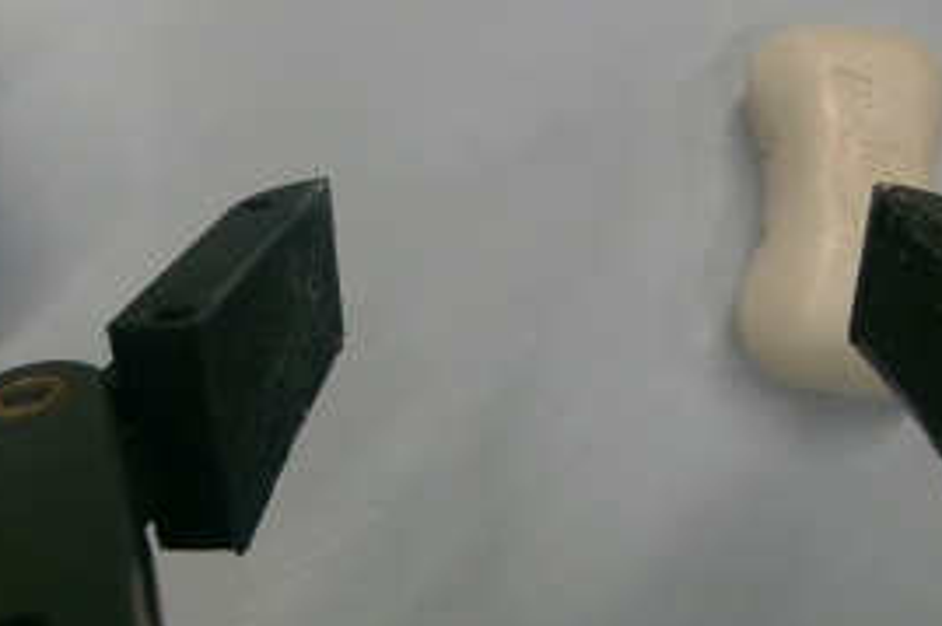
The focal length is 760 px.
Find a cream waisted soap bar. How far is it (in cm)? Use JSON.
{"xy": [835, 204], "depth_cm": 17.3}
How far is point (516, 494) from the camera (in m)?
0.183
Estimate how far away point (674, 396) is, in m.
0.191
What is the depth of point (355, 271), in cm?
19.6
